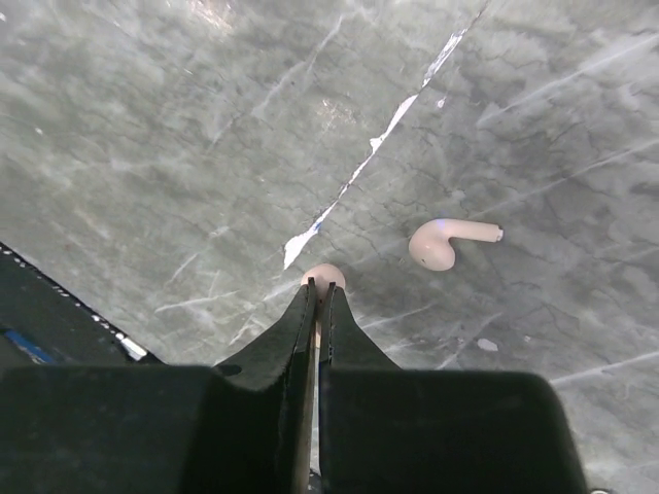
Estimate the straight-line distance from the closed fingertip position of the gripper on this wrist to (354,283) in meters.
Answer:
0.02

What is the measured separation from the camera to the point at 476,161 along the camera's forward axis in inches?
5.27

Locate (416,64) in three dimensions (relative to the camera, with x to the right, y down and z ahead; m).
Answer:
(0.025, -0.057, 0.126)

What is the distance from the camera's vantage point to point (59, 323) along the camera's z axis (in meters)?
0.23

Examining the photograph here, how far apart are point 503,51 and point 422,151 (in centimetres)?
3.7

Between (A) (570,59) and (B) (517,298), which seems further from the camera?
(B) (517,298)

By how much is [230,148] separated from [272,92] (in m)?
0.03

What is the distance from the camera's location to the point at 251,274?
0.591 feet

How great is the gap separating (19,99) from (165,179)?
7.4cm

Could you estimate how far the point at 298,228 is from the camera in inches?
6.45

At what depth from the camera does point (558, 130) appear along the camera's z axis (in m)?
0.12

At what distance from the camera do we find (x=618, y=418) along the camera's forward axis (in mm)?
162

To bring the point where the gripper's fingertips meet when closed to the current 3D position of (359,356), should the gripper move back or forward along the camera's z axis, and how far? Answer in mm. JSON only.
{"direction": "back", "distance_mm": 67}

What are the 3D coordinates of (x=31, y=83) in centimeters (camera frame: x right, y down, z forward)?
(-12.9, -6.8, 16.8)

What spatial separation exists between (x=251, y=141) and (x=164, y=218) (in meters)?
0.06

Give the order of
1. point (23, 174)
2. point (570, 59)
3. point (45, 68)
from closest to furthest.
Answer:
point (570, 59) < point (45, 68) < point (23, 174)

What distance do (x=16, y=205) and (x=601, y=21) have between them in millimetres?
255

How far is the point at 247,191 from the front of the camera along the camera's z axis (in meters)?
0.16

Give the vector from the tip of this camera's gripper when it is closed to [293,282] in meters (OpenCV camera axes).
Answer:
(-0.013, -0.002, 0.027)

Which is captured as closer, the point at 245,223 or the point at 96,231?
the point at 245,223

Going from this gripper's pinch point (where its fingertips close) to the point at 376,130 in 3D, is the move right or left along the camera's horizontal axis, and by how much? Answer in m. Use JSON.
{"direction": "right", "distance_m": 0.019}

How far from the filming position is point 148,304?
0.680 feet

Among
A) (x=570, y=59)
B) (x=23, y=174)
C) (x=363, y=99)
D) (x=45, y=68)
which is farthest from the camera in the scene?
(x=23, y=174)

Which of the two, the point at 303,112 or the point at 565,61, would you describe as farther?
the point at 303,112

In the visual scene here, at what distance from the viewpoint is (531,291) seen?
14.8 centimetres

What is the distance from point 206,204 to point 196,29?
6.6 cm

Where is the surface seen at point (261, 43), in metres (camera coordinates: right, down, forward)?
(-0.026, -0.068, 0.136)
